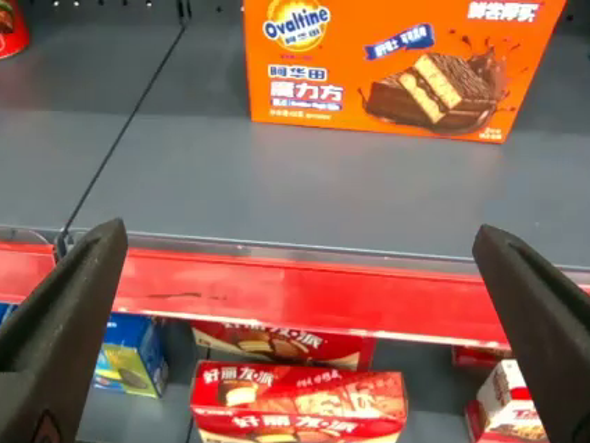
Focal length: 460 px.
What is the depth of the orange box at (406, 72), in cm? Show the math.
Real span ≈ 17.2 cm
Edges: (247, 72), (535, 72)
Span in pixels = 535 − 247 = 288 px
Depth = focal length × real span / span in pixels = 460 × 17.2 / 288 = 27.5 cm
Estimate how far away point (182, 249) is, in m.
0.248
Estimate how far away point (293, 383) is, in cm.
49.2
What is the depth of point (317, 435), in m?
0.503
